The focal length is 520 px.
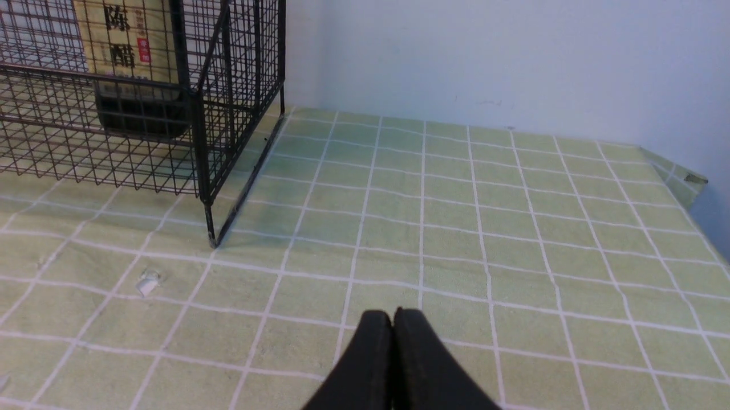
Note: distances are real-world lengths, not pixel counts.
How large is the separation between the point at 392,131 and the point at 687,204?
13.28 inches

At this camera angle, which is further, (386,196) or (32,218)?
(386,196)

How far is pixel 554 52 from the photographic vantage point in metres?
0.52

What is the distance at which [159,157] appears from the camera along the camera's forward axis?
45.2 cm

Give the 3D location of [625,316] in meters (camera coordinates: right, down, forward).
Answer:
(0.171, 0.070, 0.356)

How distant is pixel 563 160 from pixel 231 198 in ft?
1.09

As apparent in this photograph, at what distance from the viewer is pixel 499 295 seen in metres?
0.36

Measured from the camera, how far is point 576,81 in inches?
21.29

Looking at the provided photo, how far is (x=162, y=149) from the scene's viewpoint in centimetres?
47.2

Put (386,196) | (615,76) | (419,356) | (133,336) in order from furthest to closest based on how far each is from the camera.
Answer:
(615,76)
(386,196)
(133,336)
(419,356)

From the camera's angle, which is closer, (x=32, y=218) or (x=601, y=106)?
(x=32, y=218)

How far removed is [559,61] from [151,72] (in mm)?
384

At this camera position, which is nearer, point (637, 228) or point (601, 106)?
point (637, 228)

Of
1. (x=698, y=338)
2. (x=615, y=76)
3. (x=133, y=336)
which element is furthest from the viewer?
(x=615, y=76)

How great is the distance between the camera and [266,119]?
1.775 ft

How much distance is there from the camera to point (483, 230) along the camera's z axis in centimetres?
42.4

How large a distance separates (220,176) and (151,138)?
0.243 feet

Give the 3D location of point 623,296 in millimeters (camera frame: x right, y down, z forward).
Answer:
(177, 59, 372)

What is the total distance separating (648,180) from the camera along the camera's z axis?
517mm

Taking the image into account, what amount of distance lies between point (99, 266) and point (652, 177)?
1.634 ft

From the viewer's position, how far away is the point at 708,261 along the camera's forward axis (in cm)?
41.8

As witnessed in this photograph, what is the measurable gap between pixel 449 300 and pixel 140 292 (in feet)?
0.65

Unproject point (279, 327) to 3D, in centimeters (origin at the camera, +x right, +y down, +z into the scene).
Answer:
(-5.9, 6.9, 31.6)
